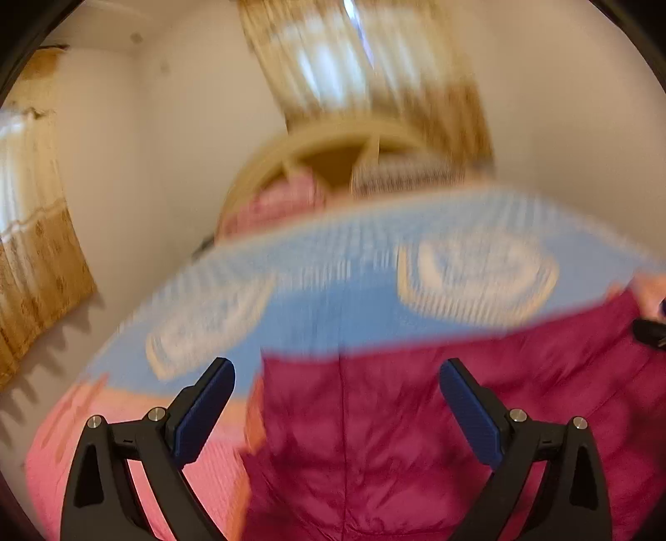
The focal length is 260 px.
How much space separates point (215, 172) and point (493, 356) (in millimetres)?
1905

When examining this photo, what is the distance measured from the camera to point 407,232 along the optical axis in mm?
671

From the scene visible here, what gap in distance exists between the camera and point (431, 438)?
0.597 feet

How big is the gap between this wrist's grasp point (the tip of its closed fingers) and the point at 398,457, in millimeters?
129

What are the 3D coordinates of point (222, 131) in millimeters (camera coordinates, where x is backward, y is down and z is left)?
(-1439, -1076, 777)

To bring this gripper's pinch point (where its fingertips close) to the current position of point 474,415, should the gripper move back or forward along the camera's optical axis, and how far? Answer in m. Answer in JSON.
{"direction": "back", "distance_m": 0.062}

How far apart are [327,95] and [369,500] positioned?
5.850ft

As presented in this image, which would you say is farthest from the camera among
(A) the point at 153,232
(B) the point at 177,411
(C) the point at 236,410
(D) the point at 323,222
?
(A) the point at 153,232

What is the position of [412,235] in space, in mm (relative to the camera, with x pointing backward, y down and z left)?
(-634, -129, -200)

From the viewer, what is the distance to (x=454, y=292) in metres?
0.37

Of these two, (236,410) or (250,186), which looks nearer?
(236,410)

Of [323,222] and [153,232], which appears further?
[153,232]

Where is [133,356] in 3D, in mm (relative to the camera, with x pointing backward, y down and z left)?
(-419, 154, 437)

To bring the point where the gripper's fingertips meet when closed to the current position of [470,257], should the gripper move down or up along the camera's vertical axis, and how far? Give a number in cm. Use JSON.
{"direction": "up", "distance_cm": 9.2}

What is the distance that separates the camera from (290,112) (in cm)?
135.8

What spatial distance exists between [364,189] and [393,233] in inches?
26.48

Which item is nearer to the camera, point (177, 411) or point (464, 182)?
point (177, 411)

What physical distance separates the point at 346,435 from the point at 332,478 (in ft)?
0.14

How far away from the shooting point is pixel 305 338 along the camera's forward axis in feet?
1.18

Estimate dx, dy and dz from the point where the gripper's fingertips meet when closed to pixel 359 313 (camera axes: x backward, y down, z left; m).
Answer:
(-0.257, 0.006, -0.037)

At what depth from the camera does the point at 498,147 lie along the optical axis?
1324 mm

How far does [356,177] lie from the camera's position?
128.7 centimetres

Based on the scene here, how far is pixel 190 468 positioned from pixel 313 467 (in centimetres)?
14.1

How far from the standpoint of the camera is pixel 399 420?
0.681ft

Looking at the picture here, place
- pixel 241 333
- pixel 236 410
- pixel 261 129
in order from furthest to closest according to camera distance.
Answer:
pixel 261 129
pixel 241 333
pixel 236 410

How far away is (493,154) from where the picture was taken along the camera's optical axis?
1355mm

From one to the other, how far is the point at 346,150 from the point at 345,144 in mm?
44
